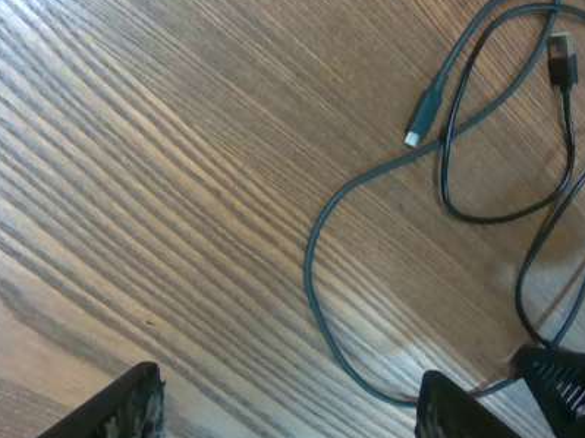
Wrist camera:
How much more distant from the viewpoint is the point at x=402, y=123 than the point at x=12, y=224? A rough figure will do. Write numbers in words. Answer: four centimetres
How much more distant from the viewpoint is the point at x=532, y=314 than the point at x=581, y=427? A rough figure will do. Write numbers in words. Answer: seven centimetres
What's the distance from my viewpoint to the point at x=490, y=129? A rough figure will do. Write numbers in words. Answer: twenty-seven centimetres
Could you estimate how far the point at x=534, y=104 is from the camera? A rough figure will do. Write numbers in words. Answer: twenty-eight centimetres
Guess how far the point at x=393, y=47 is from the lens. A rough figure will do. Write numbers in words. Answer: twenty-four centimetres
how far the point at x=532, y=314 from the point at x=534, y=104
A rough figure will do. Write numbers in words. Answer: fourteen centimetres
